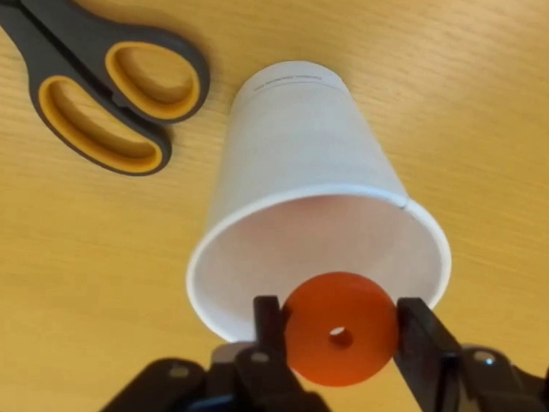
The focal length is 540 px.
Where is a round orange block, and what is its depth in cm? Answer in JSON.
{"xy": [340, 351], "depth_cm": 17.1}
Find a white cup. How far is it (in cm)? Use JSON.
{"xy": [295, 138], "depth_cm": 18.1}
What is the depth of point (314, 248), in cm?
23.2
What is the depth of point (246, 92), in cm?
23.7
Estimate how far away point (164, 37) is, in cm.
22.2
